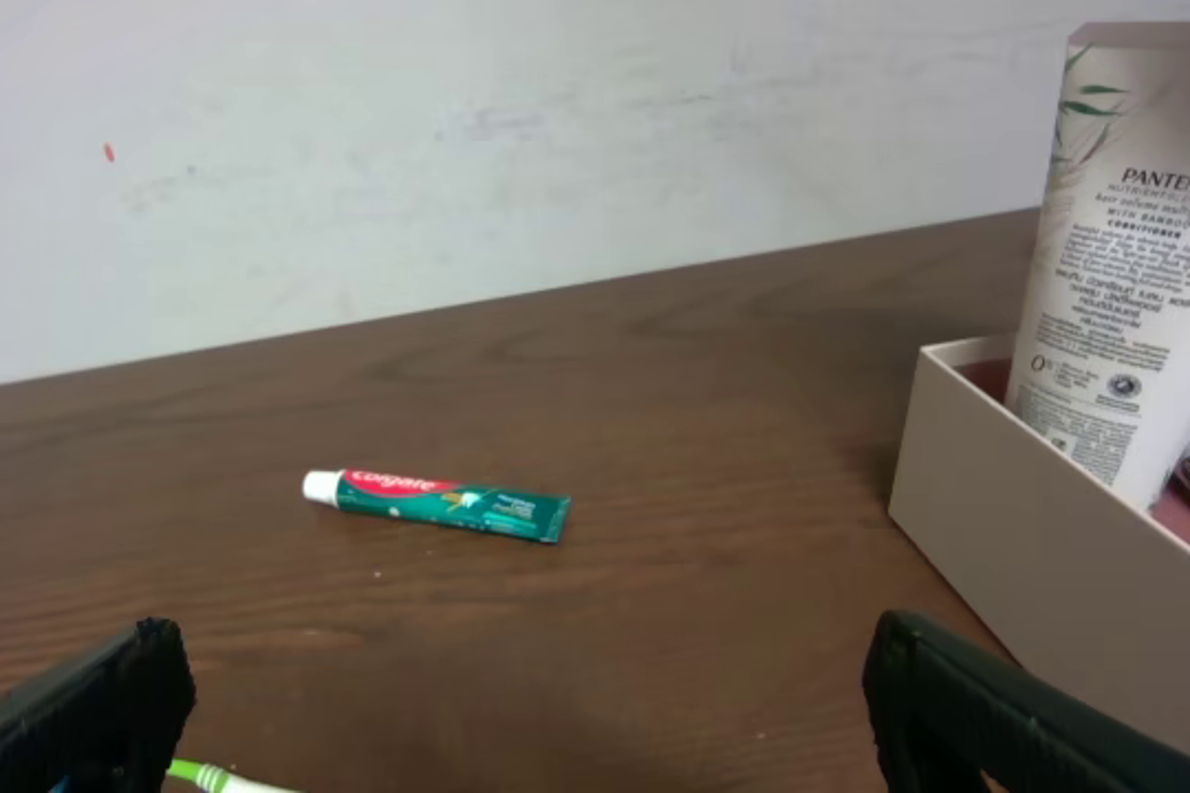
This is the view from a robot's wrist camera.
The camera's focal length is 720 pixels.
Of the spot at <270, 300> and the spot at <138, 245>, the spot at <270, 300> is lower.
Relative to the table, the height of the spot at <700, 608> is zero centimetres.
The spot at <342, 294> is three centimetres above the table.
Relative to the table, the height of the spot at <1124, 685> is four centimetres.
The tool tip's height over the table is seventeen centimetres.
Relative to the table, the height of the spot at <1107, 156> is eighteen centimetres.
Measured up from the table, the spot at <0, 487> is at zero centimetres.
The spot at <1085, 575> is seven centimetres above the table.
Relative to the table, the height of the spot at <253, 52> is twenty-two centimetres.
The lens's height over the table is twenty-five centimetres.
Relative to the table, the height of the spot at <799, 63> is fifteen centimetres.
